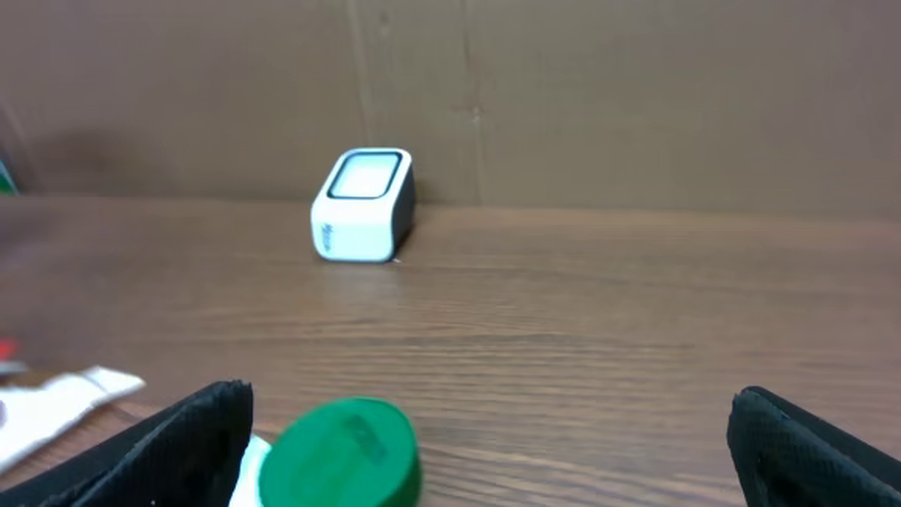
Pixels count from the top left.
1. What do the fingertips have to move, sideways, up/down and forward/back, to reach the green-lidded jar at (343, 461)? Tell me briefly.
Move the gripper 62 millimetres left, 105 millimetres down and 77 millimetres forward.
